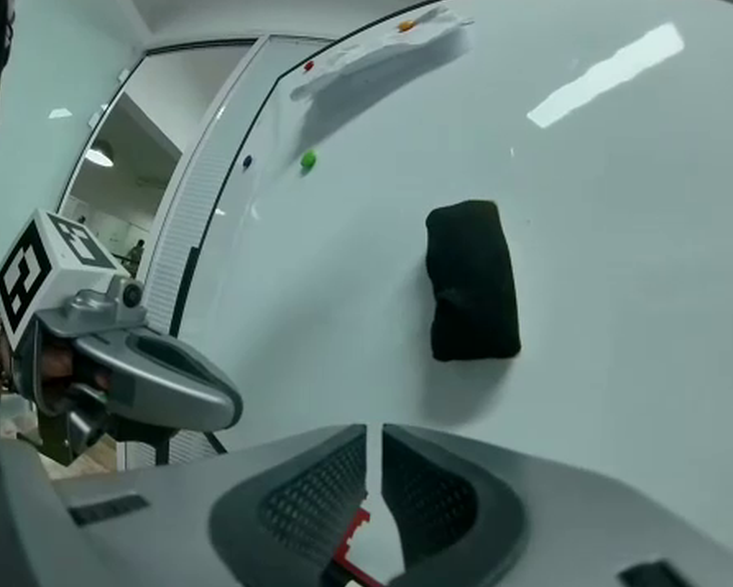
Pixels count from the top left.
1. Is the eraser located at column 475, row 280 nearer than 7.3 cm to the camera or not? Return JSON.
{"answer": false}
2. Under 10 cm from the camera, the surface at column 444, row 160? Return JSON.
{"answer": false}
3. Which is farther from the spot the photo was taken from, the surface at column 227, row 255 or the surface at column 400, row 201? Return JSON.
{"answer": "surface at column 227, row 255"}
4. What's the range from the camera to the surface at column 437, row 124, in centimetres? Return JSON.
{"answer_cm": 20.8}
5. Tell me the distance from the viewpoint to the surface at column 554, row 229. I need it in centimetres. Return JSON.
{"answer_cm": 13.8}
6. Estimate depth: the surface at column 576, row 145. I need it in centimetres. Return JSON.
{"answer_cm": 13.4}
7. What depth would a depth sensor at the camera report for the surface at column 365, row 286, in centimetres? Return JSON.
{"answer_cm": 21.6}
